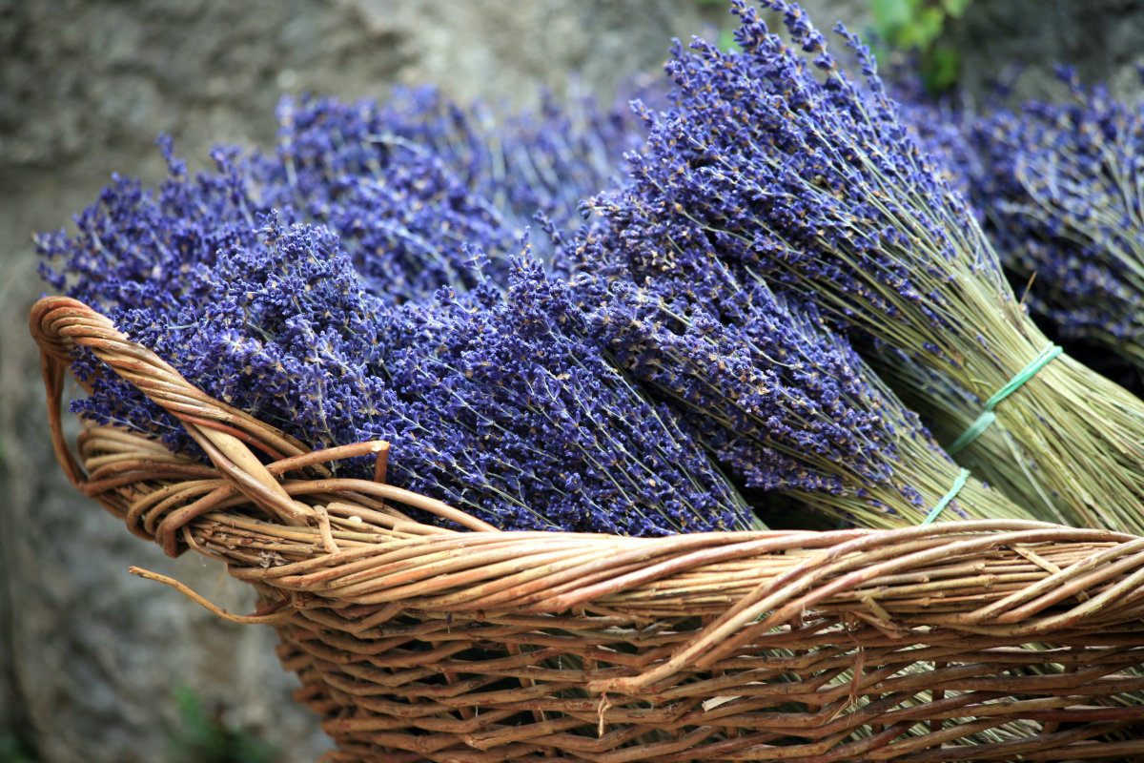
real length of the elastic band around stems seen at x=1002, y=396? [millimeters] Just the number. 62
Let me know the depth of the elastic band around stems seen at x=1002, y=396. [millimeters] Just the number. 449
